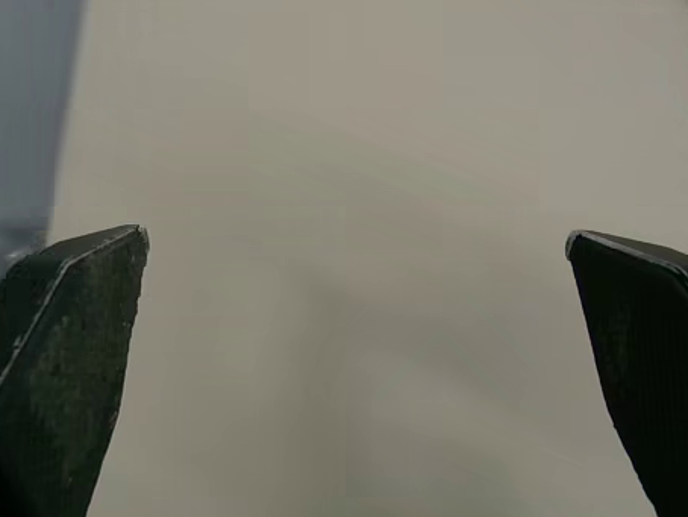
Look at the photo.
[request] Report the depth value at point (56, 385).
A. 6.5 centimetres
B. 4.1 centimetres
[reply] A
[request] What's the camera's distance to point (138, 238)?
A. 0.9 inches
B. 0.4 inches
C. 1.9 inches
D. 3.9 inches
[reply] D
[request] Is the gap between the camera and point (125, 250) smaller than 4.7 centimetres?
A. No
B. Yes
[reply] A
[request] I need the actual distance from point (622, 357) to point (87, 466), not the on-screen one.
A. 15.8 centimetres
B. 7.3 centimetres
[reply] B
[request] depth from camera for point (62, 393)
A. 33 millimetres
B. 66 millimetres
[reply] B
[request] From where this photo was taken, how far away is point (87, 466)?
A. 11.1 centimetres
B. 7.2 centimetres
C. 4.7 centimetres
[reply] B
